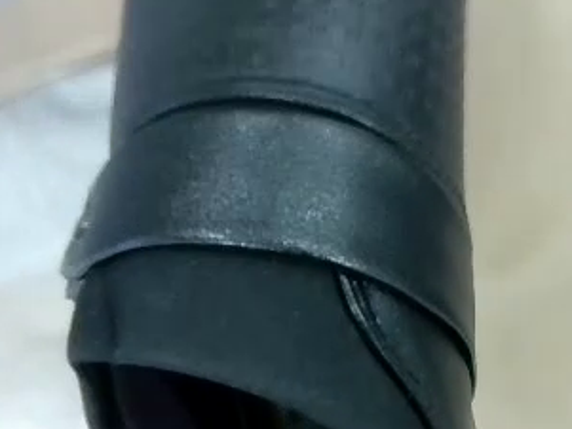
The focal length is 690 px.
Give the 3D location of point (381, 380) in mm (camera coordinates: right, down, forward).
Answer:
(12, 21, 87)

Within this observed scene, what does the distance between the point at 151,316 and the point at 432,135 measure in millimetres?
51

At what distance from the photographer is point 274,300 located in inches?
3.42

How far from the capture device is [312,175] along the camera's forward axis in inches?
3.71

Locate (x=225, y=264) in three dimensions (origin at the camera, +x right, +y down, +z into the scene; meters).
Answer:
(-0.008, 0.006, 0.089)

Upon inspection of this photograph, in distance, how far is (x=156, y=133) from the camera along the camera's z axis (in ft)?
0.337

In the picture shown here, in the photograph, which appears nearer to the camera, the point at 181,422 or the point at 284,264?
the point at 284,264

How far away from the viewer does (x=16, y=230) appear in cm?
36.8

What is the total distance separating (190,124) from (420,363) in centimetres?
4.7

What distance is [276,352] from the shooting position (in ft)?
0.275

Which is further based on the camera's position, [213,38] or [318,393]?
[213,38]

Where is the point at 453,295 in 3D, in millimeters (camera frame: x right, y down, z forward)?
(24, 12, 99)

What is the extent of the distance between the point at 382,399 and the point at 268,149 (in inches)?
1.46

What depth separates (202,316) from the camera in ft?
0.282

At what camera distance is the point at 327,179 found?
3.71 inches

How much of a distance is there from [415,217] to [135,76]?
0.052 metres

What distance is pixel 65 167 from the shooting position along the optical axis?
35.0 cm

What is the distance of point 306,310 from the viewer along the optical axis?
87 millimetres

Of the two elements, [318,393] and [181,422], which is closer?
[318,393]

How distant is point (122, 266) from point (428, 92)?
0.054m

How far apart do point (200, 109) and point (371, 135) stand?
0.083 feet
